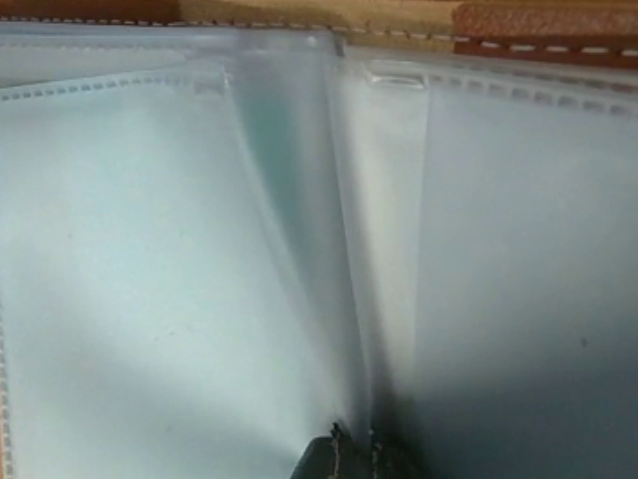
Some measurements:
Prompt: Which one is more distant from the lens: the surface at (537, 87) or the surface at (181, 132)?
Response: The surface at (181, 132)

Prompt: Given 20 cm, is the surface at (313, 13) nearer the camera than that?
Response: Yes

Prompt: Pick the farther one: the surface at (535, 297) or the surface at (143, 75).
Response: The surface at (143, 75)

Prompt: please estimate depth for the surface at (237, 129)
Answer in centimetres.
Response: About 8.4 cm

